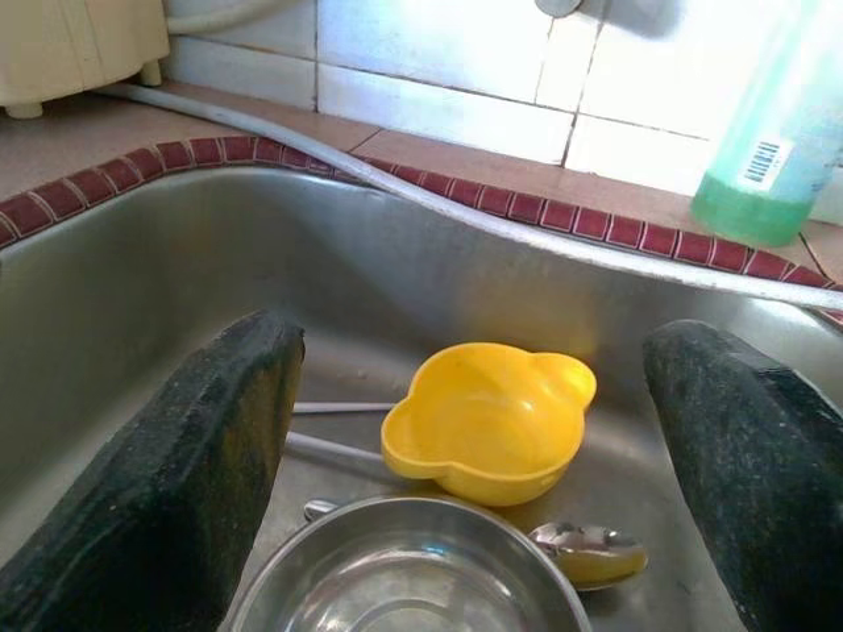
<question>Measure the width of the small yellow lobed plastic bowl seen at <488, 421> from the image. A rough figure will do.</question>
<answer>106 millimeters</answer>
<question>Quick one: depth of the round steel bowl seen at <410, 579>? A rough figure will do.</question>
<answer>284 millimeters</answer>
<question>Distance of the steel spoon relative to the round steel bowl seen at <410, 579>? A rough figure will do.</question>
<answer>103 millimeters</answer>
